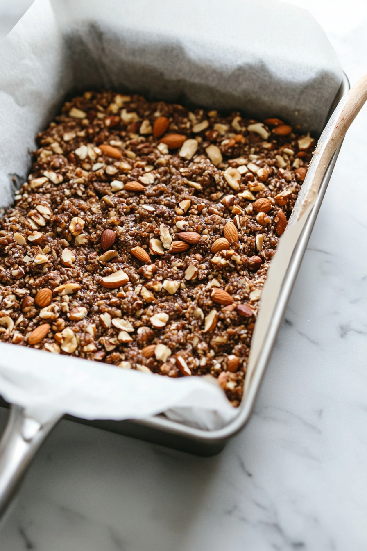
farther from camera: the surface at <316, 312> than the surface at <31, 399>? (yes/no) yes
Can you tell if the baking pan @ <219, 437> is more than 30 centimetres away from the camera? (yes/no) yes
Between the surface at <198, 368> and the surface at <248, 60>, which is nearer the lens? surface at <198, 368>
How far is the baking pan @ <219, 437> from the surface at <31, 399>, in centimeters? 13.8
